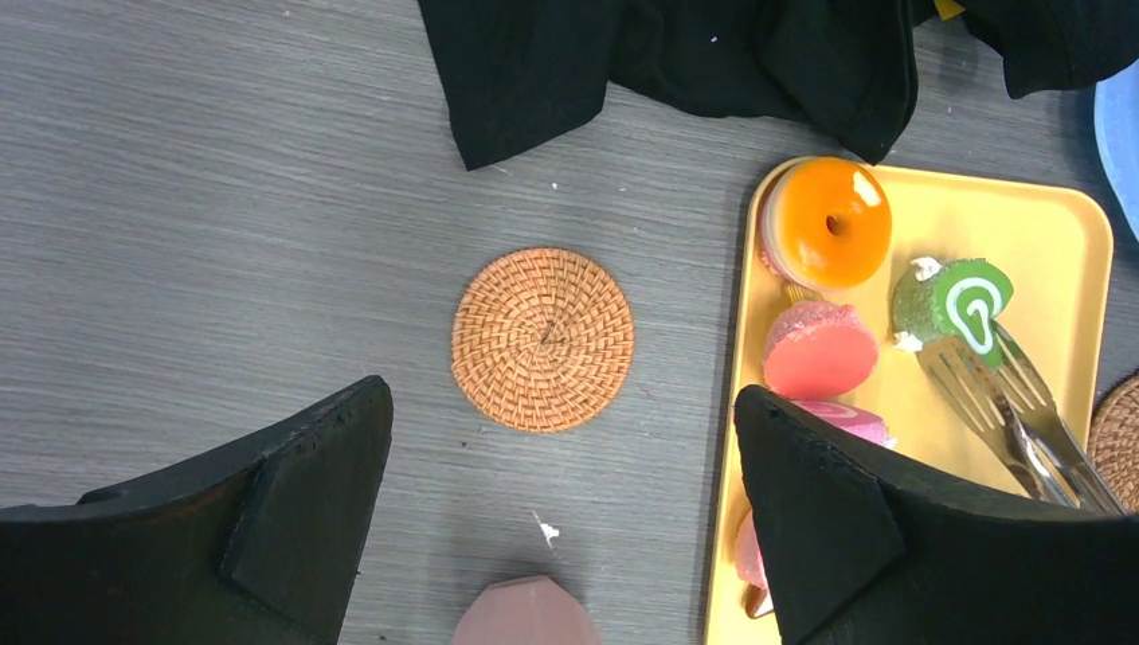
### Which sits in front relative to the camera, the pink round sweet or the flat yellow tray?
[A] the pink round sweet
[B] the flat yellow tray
A

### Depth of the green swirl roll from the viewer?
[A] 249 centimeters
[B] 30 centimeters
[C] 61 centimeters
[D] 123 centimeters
B

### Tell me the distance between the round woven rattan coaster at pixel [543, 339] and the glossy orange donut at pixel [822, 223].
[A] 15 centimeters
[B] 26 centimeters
A

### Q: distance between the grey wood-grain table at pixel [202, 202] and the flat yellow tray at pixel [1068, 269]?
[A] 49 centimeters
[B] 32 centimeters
A

